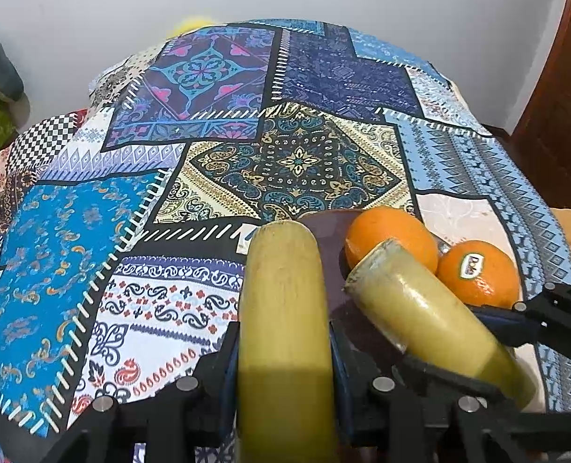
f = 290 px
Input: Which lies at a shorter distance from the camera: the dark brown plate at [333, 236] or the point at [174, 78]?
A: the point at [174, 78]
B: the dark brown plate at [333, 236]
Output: B
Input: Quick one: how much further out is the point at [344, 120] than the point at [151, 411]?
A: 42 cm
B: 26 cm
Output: B
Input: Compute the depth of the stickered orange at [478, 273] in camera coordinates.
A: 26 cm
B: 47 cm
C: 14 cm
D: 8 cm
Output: C
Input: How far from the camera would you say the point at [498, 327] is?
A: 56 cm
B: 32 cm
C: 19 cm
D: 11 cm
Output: D
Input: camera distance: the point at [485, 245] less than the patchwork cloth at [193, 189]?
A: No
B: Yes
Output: B
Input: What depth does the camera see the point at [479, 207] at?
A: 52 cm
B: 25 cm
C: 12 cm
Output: B
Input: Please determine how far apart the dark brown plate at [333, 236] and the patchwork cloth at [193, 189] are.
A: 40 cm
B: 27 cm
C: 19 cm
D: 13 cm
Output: D
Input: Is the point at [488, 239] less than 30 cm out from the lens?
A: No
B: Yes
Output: B
